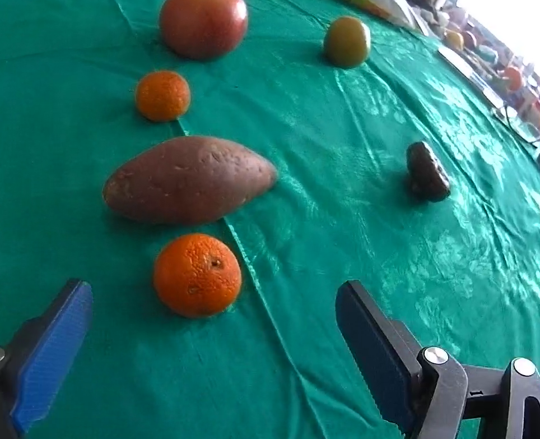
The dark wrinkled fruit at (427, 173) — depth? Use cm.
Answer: About 22 cm
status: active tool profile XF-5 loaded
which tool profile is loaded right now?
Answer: the loaded tool profile is XF-5.
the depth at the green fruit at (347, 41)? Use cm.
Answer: About 29 cm
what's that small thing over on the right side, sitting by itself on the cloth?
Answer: it's a dark brown, shiny, wrinkled thing that looks like a dried fruit.
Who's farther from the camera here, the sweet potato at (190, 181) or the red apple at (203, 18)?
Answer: The red apple
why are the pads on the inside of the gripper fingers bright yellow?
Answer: they're not yellow, the gripper pads are a dark blue.
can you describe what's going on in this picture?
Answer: several pieces of produce are spread out on a wrinkled green cloth, with a gripper's fingers reaching in from the bottom. there's a cluttered area with lots of colorful stuff in the top right corner.
